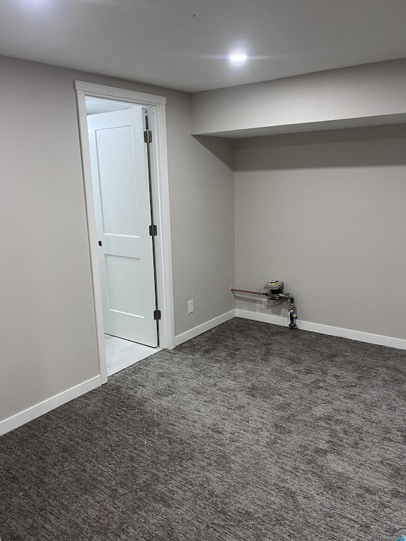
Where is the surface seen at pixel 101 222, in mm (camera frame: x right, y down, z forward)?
(-958, -457, 4170)

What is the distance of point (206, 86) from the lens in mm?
3537

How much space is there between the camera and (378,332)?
3.94m

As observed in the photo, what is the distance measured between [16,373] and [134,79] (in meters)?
2.20

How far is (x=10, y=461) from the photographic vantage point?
2.46 meters

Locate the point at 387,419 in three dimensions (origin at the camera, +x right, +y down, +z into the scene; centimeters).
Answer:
(118, 95, 278)

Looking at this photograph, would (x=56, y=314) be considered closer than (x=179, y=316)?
Yes

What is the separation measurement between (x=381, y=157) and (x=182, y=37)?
216 centimetres

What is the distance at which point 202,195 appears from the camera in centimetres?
417

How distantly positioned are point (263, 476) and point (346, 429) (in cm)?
69

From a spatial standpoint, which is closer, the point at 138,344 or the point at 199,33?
the point at 199,33

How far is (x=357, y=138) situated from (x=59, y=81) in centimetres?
242

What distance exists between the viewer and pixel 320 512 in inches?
80.5

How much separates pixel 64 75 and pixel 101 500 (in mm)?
2528

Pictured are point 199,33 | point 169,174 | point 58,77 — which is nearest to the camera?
point 199,33

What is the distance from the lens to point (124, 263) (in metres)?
4.10

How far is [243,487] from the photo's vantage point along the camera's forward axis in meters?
2.22

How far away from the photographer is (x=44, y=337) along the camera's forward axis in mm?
2920

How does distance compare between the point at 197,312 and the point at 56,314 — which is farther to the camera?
the point at 197,312

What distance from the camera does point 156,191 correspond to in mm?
3744

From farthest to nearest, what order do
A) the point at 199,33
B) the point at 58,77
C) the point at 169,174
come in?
1. the point at 169,174
2. the point at 58,77
3. the point at 199,33

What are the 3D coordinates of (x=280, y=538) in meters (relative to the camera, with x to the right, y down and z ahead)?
(0.34, 1.18, 1.91)

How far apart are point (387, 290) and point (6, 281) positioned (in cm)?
303
